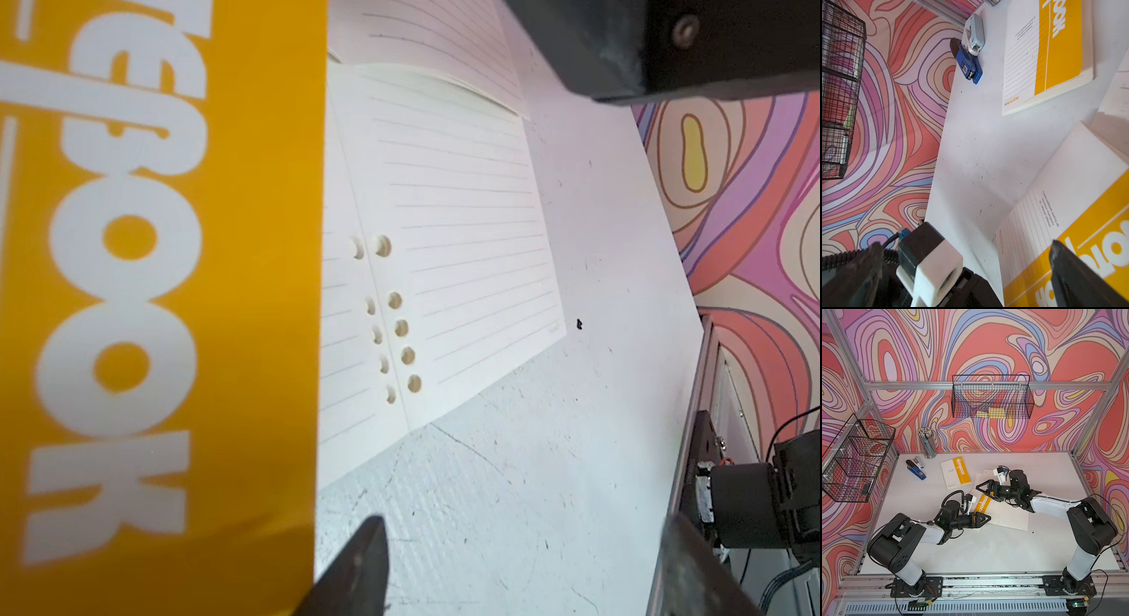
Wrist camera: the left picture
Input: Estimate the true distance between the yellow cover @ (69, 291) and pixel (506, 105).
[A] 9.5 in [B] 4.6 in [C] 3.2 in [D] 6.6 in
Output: A
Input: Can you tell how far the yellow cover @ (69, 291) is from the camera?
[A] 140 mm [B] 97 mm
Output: B
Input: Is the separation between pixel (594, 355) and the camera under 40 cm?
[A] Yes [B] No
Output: A
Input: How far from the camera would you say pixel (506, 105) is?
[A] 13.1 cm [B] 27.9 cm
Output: B
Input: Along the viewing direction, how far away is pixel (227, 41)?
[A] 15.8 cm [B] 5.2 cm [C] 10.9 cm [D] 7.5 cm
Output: C
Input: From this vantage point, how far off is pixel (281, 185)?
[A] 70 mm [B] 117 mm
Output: B
